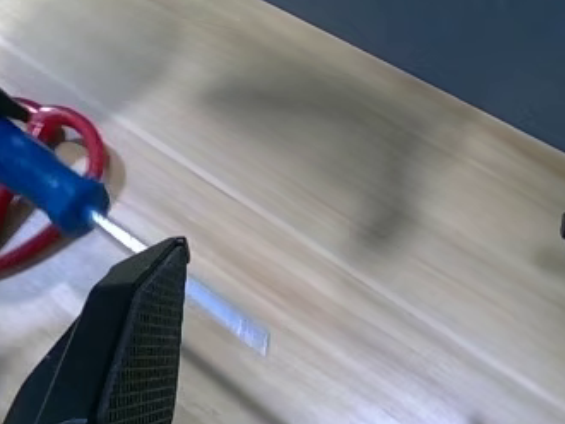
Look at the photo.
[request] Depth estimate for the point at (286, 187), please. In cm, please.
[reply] 26.2 centimeters or so.
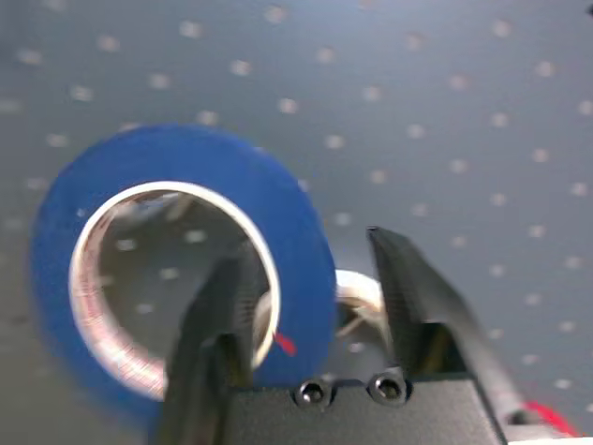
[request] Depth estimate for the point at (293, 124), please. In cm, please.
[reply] 13.9 centimeters or so.
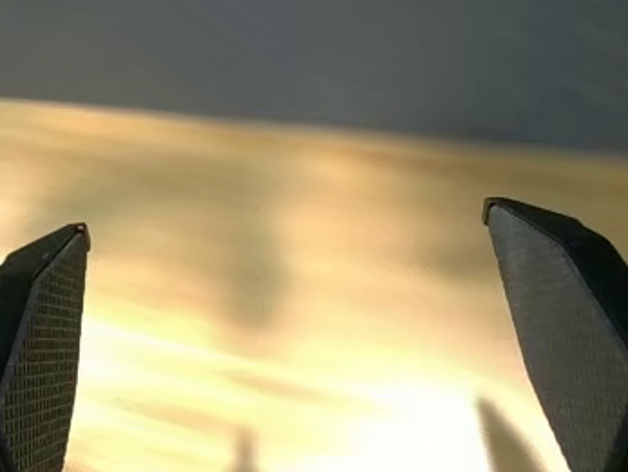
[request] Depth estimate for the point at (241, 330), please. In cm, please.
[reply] 22.8 centimeters or so.
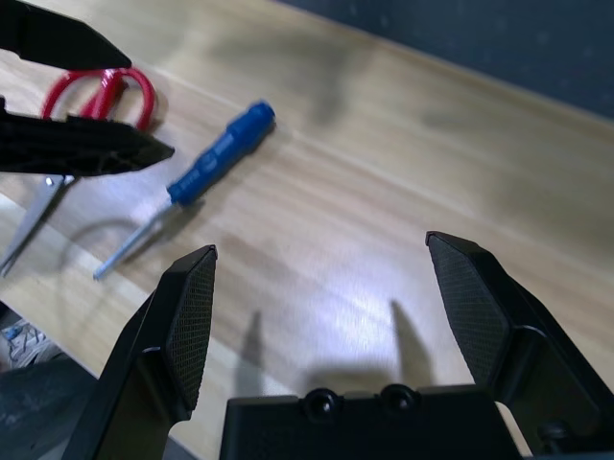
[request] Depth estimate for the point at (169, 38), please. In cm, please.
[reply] 26.7 centimeters or so.
